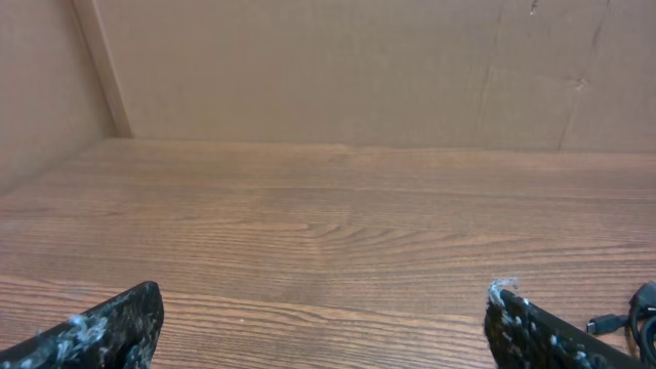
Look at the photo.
> Are the camera and the brown cardboard wall at <328, 71> more than 100 cm apart? Answer yes or no.
No.
> camera-to-spot at <439, 169> minus camera-to-spot at <496, 341> (cm)?
43.8 cm more distance.
> Please verify whether the lens is less than 30 cm from the side wall at <46, 92>. Answer yes or no.
No.
> Less than 40 cm between the lens and the spot at <544, 142>? Answer yes or no.
No.
> If I'm looking through this camera, how far away is the spot at <391, 100> (cm)?
Approximately 58.1 cm.
